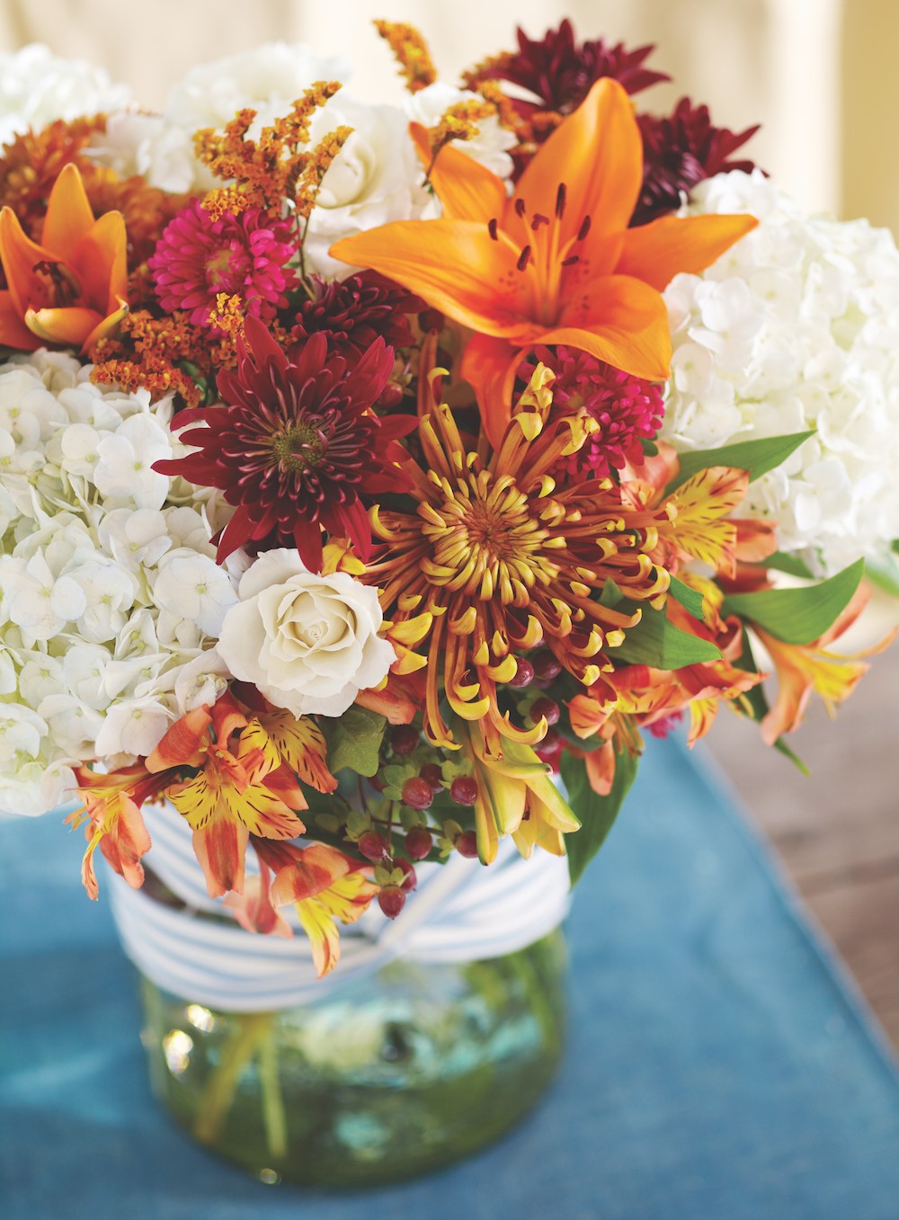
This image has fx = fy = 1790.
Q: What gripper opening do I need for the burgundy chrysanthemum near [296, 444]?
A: 2.9 inches
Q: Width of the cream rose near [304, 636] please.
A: 1.8 inches
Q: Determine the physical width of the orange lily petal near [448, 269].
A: 1.1 inches
